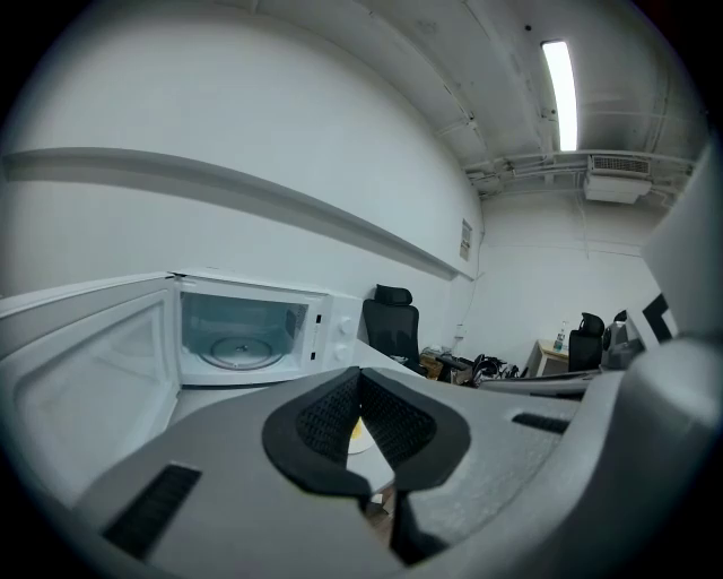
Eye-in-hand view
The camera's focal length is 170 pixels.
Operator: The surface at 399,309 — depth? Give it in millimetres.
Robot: The distance between the lens and the surface at 399,309 is 1371 millimetres.
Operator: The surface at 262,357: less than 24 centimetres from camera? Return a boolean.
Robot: false
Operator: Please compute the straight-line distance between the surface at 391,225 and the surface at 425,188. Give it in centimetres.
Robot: Going straight from the surface at 391,225 to the surface at 425,188 covers 67.8 centimetres.
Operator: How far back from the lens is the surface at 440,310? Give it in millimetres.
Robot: In camera coordinates, the surface at 440,310 has a depth of 2186 millimetres.
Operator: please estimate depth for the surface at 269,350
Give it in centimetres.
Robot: From the viewpoint of this photo, the surface at 269,350 is 45.5 centimetres away.
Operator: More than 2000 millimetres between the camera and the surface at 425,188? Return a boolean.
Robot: false
